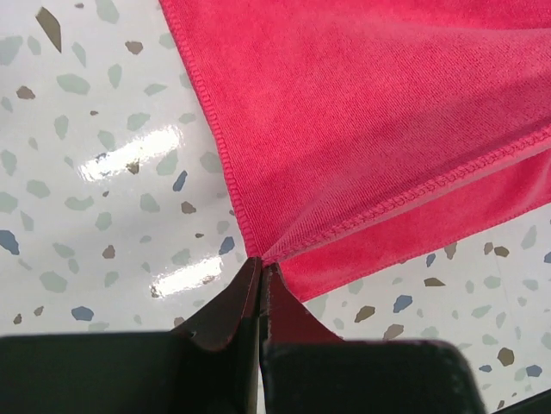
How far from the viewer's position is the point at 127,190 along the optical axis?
0.782ft

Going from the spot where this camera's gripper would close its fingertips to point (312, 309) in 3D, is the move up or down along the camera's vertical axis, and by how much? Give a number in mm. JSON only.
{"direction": "down", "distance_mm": 55}

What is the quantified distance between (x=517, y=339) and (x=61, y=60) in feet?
1.368

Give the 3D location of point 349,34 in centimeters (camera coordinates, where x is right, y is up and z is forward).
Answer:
(4.2, 10.9, 20.8)

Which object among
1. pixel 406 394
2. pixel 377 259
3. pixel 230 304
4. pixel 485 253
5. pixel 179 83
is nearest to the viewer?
pixel 406 394

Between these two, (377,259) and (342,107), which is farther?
(377,259)

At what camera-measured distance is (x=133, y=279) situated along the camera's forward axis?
250 millimetres

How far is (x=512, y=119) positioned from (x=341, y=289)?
0.537ft

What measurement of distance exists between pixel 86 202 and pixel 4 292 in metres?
0.092

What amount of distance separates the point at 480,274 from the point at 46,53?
0.360m

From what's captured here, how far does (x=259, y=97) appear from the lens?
0.720 feet

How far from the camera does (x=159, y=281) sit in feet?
0.827

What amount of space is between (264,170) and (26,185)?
0.169 m

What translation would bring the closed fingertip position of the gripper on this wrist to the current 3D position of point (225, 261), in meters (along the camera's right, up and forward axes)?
(-0.034, -0.015, 0.106)

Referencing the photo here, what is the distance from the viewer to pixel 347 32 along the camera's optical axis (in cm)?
20.8

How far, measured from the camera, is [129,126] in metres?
0.231

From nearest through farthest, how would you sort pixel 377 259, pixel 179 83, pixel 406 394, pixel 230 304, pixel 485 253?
1. pixel 406 394
2. pixel 230 304
3. pixel 179 83
4. pixel 377 259
5. pixel 485 253

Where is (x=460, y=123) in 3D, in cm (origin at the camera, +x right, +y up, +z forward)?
(9.0, 4.3, 16.7)

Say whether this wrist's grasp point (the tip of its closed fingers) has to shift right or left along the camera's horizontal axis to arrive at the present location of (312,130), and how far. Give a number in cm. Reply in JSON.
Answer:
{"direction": "right", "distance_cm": 2.7}

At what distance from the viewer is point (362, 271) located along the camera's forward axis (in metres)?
0.254

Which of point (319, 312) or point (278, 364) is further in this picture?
point (319, 312)

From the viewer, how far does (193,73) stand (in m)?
0.221

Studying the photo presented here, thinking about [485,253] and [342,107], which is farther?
[485,253]

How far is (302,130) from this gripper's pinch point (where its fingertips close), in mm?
96

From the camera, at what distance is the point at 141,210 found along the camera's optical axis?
24.2cm

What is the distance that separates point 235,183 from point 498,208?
197mm

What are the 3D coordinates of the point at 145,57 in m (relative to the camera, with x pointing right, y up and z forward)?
(-0.091, 0.102, 0.224)
